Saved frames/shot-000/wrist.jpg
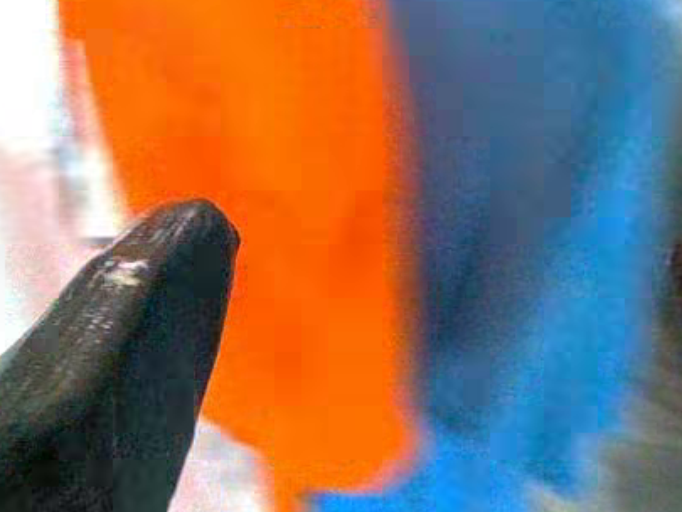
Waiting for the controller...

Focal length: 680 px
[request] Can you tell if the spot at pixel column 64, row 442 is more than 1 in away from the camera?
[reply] Yep
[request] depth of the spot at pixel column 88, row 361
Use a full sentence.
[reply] The spot at pixel column 88, row 361 lies at roughly 2.6 in from the camera.
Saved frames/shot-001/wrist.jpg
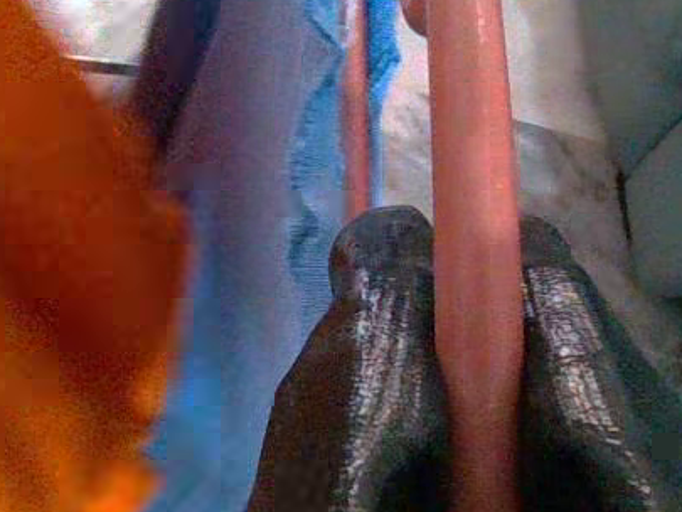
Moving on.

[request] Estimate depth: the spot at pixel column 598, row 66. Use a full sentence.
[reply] From where the picture was taken, the spot at pixel column 598, row 66 is about 34.5 in away.
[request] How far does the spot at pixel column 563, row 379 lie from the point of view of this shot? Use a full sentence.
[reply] The camera is separated from the spot at pixel column 563, row 379 by 2.4 in.
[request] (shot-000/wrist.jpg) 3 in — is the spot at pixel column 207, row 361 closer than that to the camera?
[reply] Nope
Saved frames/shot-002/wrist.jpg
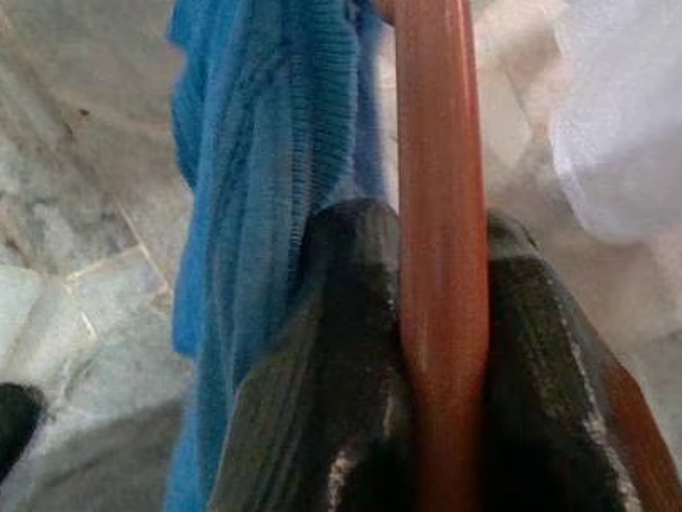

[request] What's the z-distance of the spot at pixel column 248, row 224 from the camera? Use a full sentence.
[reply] From the lens, the spot at pixel column 248, row 224 is about 3.7 in away.
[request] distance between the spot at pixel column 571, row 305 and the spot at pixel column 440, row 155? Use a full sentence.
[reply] The 3D distance between the spot at pixel column 571, row 305 and the spot at pixel column 440, row 155 comes to 0.8 in.
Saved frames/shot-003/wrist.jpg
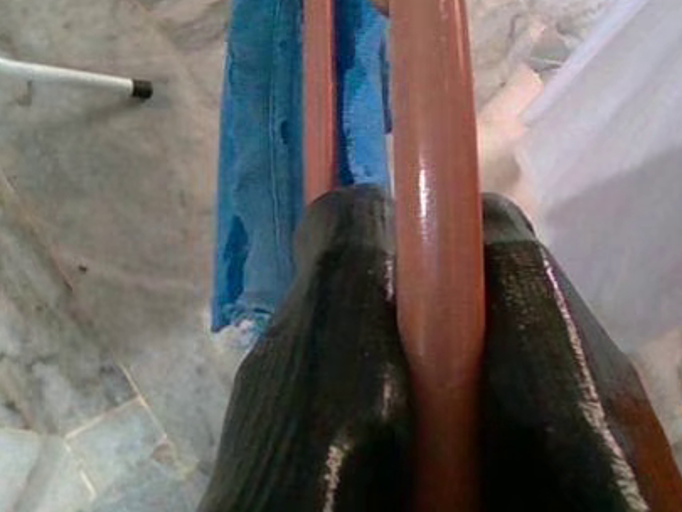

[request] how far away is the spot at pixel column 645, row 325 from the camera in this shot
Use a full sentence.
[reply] The camera is separated from the spot at pixel column 645, row 325 by 31.6 in.
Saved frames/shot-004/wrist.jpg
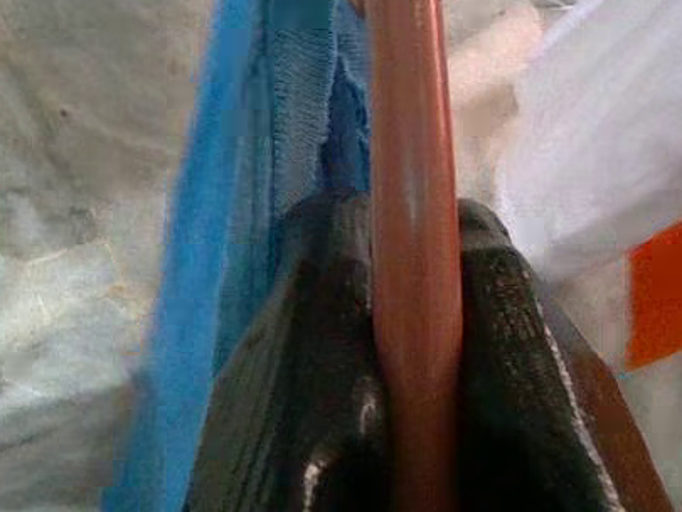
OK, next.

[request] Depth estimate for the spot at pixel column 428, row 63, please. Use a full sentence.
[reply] The spot at pixel column 428, row 63 is at a depth of 2.6 in.
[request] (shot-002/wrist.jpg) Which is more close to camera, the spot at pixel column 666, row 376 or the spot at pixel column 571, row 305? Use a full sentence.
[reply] Between the spot at pixel column 666, row 376 and the spot at pixel column 571, row 305, the lens is nearest to the spot at pixel column 571, row 305.
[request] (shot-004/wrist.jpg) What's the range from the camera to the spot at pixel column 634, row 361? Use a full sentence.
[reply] From where the picture was taken, the spot at pixel column 634, row 361 is about 36.3 in away.
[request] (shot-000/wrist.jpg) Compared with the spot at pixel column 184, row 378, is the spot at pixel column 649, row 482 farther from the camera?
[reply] Yep
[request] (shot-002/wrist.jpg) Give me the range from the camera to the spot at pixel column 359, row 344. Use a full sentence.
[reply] The z-distance from the camera to the spot at pixel column 359, row 344 is 2.4 in.
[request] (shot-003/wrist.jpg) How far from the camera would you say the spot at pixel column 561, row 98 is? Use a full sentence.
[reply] In camera coordinates, the spot at pixel column 561, row 98 has a depth of 35.5 in.
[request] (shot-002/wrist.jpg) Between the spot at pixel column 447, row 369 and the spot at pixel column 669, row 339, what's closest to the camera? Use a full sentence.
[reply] Looking at the spot at pixel column 447, row 369 and the spot at pixel column 669, row 339, the camera sits closer to the spot at pixel column 447, row 369.
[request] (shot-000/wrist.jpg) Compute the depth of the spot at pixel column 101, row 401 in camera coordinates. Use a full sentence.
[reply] The spot at pixel column 101, row 401 is at a depth of 2.6 in.
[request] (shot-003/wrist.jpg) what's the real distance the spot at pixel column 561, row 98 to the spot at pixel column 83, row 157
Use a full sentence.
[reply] distance from the spot at pixel column 561, row 98 to the spot at pixel column 83, row 157 is roughly 26.4 in
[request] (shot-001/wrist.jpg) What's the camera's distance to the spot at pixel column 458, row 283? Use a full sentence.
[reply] The spot at pixel column 458, row 283 is at a depth of 2.7 in.
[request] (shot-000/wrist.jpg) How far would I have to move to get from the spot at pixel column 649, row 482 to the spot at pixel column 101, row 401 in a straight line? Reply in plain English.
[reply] Straight-line distance, the spot at pixel column 649, row 482 to the spot at pixel column 101, row 401: 39.3 in.
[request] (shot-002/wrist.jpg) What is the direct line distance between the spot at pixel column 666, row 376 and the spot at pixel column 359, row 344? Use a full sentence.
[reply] A string stretched from the spot at pixel column 666, row 376 to the spot at pixel column 359, row 344 would measure 35.2 in.
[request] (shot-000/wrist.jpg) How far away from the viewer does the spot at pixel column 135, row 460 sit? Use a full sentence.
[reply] The camera sees the spot at pixel column 135, row 460 at a depth of 2.9 in.
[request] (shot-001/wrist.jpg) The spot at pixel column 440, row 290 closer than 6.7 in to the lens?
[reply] Yep
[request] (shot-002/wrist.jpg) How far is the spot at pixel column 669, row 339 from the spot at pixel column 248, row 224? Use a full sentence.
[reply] The spot at pixel column 669, row 339 and the spot at pixel column 248, row 224 sit about 34.9 in from each other.
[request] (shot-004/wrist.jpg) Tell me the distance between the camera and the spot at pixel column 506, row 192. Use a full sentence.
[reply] Measured from the camera, the spot at pixel column 506, row 192 is 38.1 in away.
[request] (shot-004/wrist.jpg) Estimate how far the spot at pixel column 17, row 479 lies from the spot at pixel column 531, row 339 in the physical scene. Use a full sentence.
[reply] A string stretched from the spot at pixel column 531, row 339 to the spot at pixel column 17, row 479 would measure 31.7 in.
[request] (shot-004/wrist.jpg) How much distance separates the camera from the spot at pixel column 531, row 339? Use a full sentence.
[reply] Measured from the camera, the spot at pixel column 531, row 339 is 2.4 in away.
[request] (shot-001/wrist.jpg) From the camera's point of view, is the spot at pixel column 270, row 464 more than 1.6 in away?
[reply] Yep
